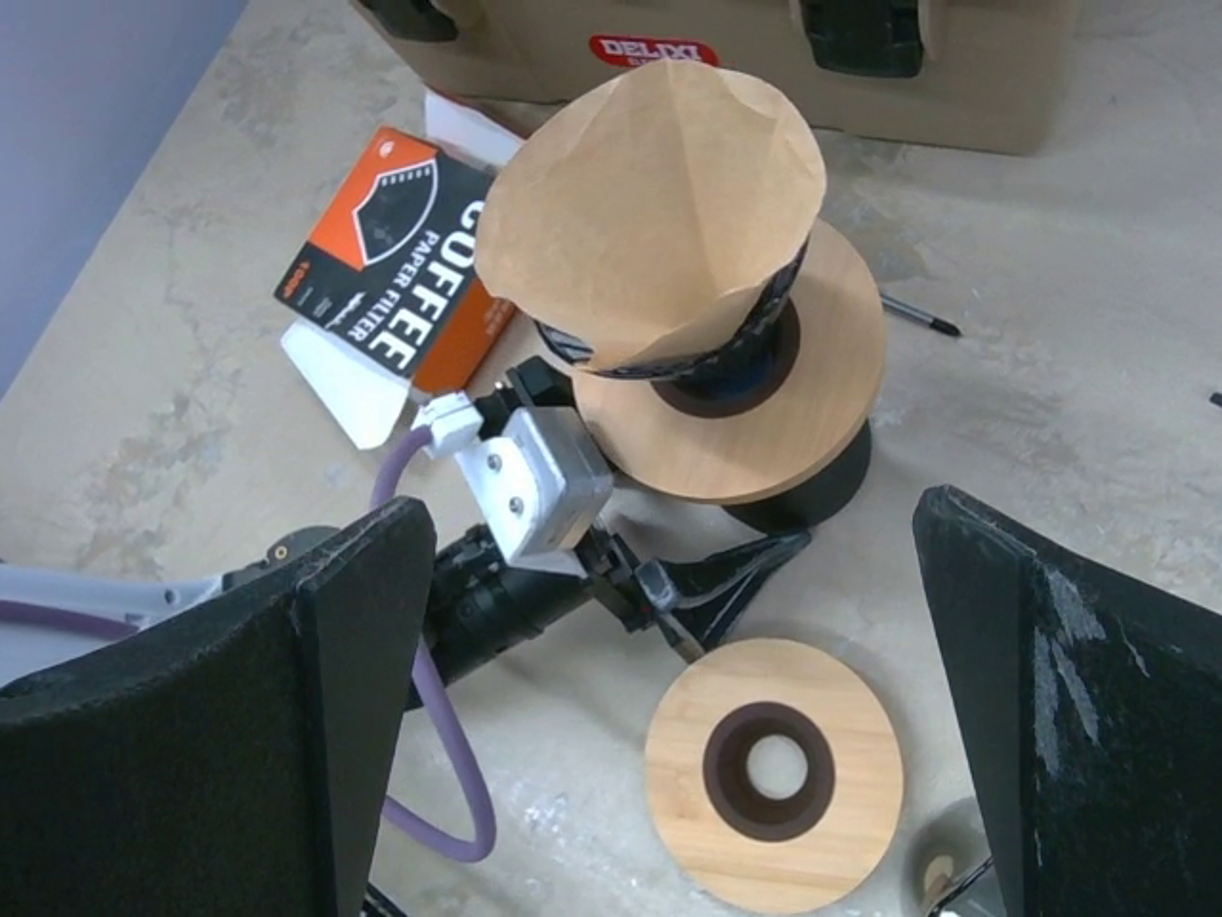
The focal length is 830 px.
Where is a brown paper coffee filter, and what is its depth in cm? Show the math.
Position in the image: (655, 195)
Edges: (559, 327), (753, 77)
Size in the image = √((753 - 559)² + (327 - 77)²) = 316 px
Real size ≈ 9.7 cm
Distance = focal length · real size / size in the image = 830 · 9.7 / 316 = 25.5 cm
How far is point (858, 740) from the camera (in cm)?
36.9
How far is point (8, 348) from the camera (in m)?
0.660
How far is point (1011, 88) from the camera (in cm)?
38.8
